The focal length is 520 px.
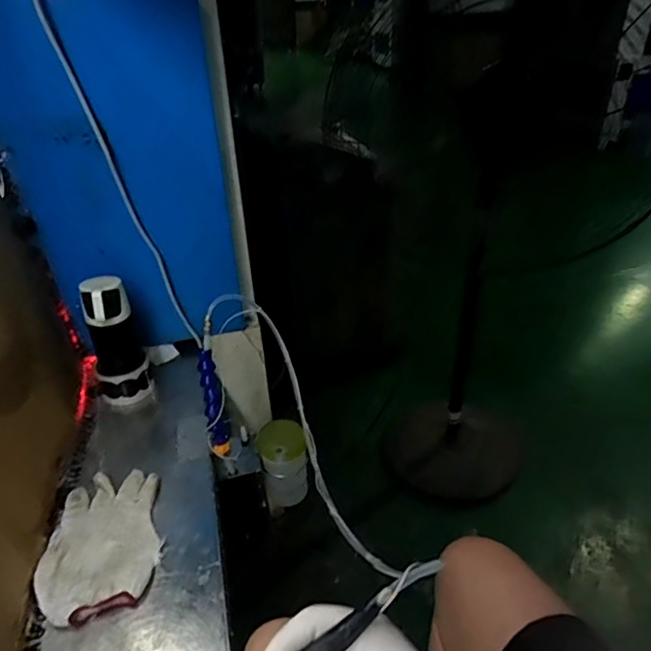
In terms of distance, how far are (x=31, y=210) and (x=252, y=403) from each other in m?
0.57

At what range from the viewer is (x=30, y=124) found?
70.0 centimetres

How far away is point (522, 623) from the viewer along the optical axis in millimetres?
557

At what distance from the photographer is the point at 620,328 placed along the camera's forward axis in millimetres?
2526

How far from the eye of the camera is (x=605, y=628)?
1.26 meters

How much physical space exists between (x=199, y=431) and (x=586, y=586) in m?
1.12

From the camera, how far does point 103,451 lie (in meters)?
0.79

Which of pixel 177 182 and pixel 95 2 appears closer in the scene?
pixel 95 2

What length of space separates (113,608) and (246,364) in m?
0.54

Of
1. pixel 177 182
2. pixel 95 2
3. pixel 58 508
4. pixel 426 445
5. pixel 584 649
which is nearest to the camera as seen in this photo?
pixel 584 649

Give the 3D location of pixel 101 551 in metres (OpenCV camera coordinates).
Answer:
(-0.271, 0.274, 0.632)

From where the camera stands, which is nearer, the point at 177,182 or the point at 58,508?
the point at 58,508

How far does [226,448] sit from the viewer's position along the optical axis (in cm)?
78.4

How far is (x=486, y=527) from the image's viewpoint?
1.48 m

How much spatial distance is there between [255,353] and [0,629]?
60.3cm

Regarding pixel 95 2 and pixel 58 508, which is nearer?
pixel 95 2

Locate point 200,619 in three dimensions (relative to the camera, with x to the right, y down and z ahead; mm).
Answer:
(-139, 328, 578)

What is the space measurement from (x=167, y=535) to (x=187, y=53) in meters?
0.64

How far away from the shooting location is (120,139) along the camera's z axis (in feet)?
2.44

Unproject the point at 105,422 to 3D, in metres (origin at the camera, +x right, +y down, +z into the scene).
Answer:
(-0.354, 0.157, 0.840)

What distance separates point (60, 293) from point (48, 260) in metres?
0.06

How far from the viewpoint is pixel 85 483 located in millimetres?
755

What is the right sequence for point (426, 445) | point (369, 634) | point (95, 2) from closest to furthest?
1. point (369, 634)
2. point (95, 2)
3. point (426, 445)
